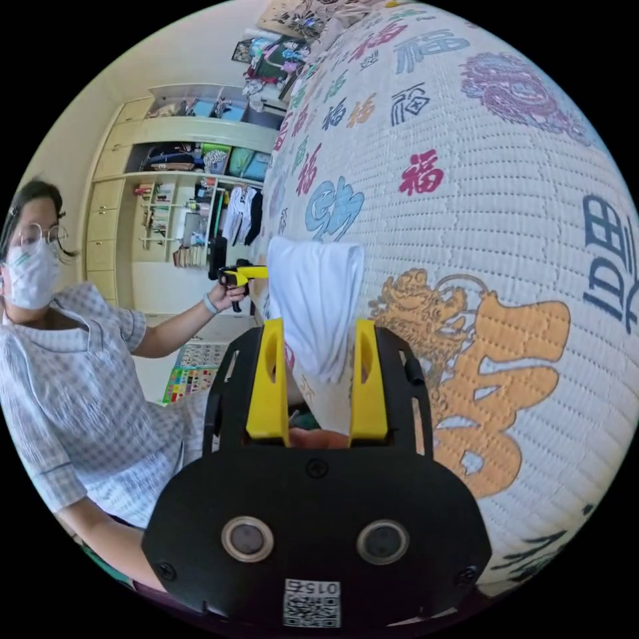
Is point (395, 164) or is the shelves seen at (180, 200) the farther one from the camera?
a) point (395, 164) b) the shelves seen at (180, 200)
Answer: b
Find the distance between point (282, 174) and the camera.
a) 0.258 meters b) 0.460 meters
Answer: b
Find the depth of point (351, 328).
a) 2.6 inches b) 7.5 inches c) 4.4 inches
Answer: b
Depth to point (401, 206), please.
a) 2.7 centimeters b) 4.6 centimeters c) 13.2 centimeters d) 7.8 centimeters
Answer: c
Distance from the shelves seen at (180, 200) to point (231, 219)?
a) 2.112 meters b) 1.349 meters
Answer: a
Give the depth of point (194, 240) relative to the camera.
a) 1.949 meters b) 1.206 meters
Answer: a
